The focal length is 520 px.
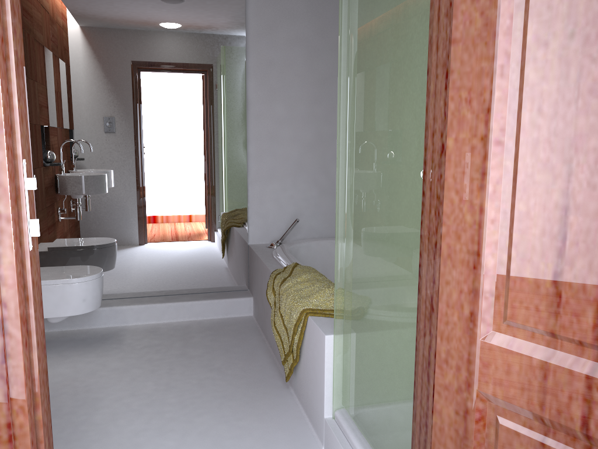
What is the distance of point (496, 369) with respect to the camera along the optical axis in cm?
85

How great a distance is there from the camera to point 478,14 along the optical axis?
813 millimetres

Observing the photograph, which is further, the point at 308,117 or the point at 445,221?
the point at 308,117

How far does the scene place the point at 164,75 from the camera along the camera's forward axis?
327 centimetres

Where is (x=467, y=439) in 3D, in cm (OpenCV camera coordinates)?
(29, 38, 90)

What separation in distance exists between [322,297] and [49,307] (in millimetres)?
1499

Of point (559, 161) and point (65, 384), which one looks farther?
point (65, 384)

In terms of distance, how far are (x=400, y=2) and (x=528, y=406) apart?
1028 mm

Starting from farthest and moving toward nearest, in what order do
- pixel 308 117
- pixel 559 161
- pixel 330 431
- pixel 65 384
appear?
1. pixel 308 117
2. pixel 65 384
3. pixel 330 431
4. pixel 559 161

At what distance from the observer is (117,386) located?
8.08 feet

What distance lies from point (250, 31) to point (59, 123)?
4.37 ft

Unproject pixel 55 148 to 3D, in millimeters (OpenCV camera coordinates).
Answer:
(-1490, -467, 3173)

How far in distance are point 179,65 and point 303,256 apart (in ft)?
4.81

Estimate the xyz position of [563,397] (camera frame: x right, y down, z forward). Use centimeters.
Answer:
(39, 26, 77)

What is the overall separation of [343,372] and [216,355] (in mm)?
1126

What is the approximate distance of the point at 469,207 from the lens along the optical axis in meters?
0.86

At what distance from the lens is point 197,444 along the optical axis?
2000mm

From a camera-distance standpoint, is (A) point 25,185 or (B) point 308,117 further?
(B) point 308,117

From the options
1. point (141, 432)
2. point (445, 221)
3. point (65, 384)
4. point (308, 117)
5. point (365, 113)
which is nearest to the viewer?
point (445, 221)

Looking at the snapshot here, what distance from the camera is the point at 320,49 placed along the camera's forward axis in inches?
138

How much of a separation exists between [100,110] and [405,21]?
2409 mm

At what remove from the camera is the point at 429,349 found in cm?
100

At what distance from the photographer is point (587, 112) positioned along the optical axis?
0.71 metres
